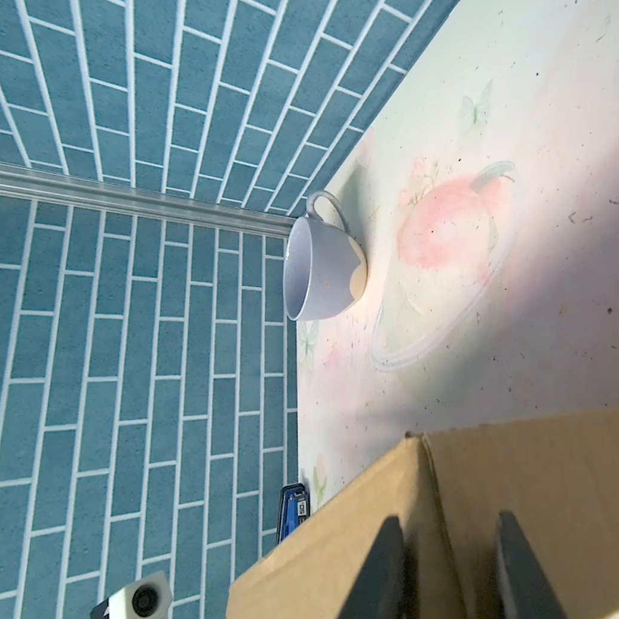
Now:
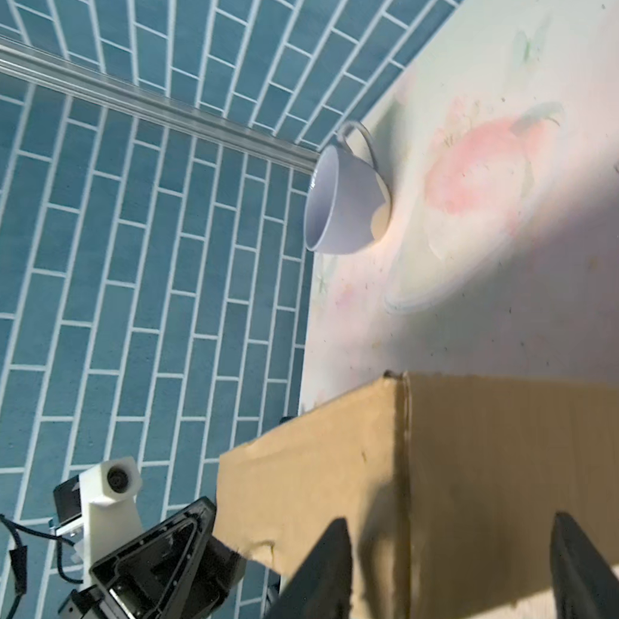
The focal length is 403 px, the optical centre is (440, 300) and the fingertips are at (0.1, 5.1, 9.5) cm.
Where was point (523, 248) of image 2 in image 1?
[497, 297]
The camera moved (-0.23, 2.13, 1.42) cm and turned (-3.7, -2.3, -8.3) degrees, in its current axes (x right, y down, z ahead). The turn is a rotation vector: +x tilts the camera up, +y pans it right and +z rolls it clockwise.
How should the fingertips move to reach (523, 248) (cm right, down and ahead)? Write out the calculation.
Same point in image 1: (497, 297)
Lens distortion: small, but non-square pixels can throw off triangulation
Depth by eye ≈ 30.1 cm
Right of the camera ≈ 6.2 cm
Down from the camera ≈ -3.6 cm
From the fingertips = (right, down, depth) - fingertips = (6.2, -3.6, 30.1) - (0.1, 5.1, 9.5) = (6.1, -8.7, 20.6) cm
Between the fingers? no
